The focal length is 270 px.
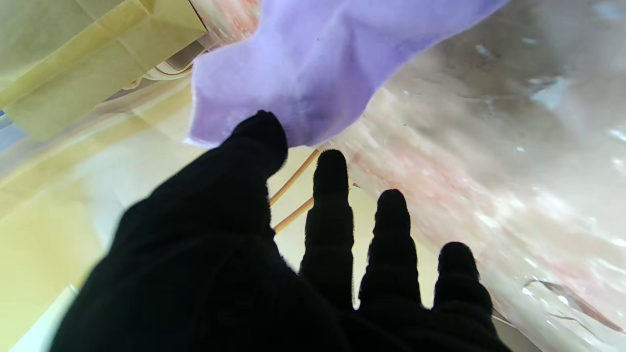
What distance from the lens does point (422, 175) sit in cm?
21.9

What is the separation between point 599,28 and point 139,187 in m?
0.58

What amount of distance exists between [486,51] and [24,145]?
2.283 feet

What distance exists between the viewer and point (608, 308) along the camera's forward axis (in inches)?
6.37

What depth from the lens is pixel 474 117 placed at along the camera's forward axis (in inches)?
5.13

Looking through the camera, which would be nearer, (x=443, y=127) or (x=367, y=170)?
(x=443, y=127)

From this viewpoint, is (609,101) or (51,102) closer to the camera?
(609,101)

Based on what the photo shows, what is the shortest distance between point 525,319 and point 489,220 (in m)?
0.19

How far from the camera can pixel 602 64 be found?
7.6cm

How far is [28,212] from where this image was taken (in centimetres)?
44.6

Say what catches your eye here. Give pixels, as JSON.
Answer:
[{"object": "sock", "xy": [317, 63]}]

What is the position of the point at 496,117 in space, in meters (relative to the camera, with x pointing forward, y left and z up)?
(0.120, -0.082, 0.025)

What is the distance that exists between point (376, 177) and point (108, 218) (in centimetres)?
45.7

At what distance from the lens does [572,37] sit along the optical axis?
0.08m

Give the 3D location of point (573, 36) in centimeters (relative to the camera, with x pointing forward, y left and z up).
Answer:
(7.6, -7.6, 4.0)

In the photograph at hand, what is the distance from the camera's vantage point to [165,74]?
1.838ft

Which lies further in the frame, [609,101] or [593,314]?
[593,314]

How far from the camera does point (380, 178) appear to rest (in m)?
0.30
